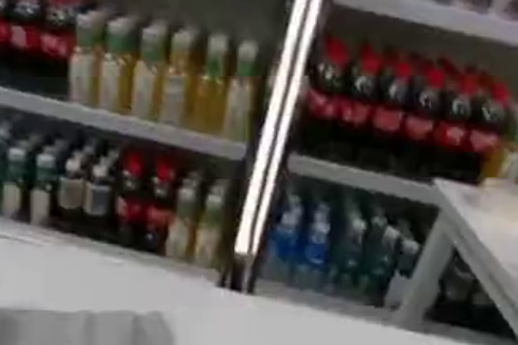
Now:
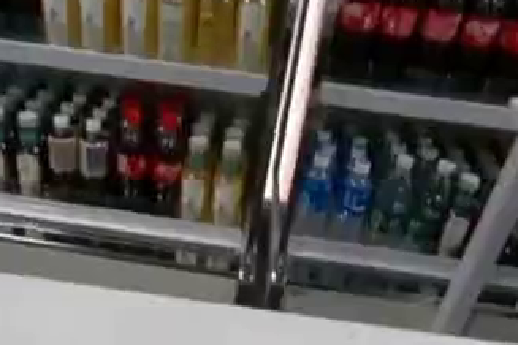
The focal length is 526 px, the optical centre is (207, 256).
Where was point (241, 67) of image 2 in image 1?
[226, 136]
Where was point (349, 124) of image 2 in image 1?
[314, 191]
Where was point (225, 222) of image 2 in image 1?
[204, 263]
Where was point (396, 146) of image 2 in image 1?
[352, 212]
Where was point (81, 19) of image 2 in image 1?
[100, 86]
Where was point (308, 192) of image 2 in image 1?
[275, 242]
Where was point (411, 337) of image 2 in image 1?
[303, 312]
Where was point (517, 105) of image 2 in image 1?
[436, 184]
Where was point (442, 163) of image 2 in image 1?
[389, 230]
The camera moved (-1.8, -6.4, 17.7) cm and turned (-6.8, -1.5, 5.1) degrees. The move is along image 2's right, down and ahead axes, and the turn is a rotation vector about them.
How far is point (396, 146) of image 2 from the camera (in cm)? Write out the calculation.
Match in image 1: (352, 212)
Lens distortion: small
Without the rotation = (352, 212) rotated by (6.8, 1.5, -5.1) degrees = (362, 134)
Parallax in x = 362 − 396 = -34 px
Pixels from centre = 362 − 207 = 155 px
Depth = (focal length × move right − pixels from centre × move ahead) / parallax = (526 × (-1.8) − 155 × 17.7) / (-34) = (-946.8 − 2743.5) / (-34) = -3690.3 / (-34) = 108.5 cm
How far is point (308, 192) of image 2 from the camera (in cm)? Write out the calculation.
Match in image 1: (275, 242)
Lens distortion: small
Without the rotation = (275, 242) rotated by (6.8, 1.5, -5.1) degrees = (286, 172)
Parallax in x = 286 − 308 = -22 px
Pixels from centre = 286 − 207 = 79 px
Depth = (focal length × move right − pixels from centre × move ahead) / parallax = (526 × (-1.8) − 79 × 17.7) / (-22) = (-946.8 − 1398.3) / (-22) = -2345.1 / (-22) = 106.6 cm
